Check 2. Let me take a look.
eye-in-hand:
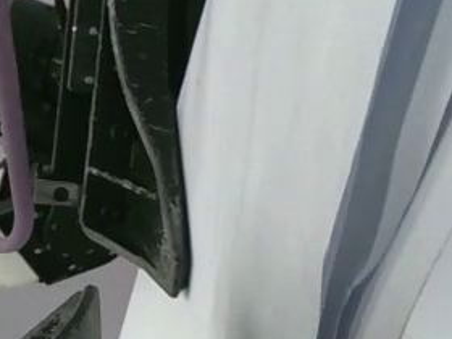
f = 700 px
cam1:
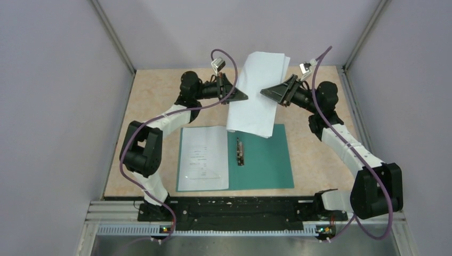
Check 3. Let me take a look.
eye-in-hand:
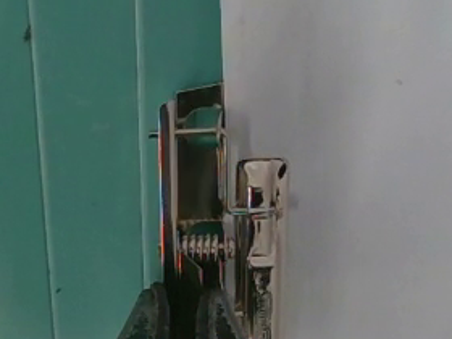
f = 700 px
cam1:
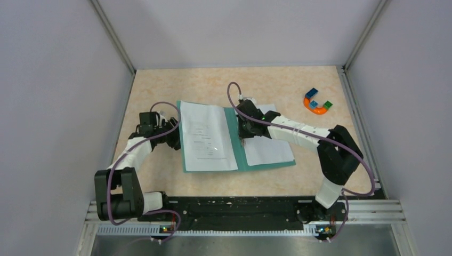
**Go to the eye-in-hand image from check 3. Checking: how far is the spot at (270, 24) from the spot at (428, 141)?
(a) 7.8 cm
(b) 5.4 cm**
b

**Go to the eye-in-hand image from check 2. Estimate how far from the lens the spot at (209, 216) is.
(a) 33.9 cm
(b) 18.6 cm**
b

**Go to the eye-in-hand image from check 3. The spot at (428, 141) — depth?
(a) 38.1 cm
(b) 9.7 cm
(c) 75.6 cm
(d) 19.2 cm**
d

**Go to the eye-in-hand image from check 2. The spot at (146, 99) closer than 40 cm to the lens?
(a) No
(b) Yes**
b

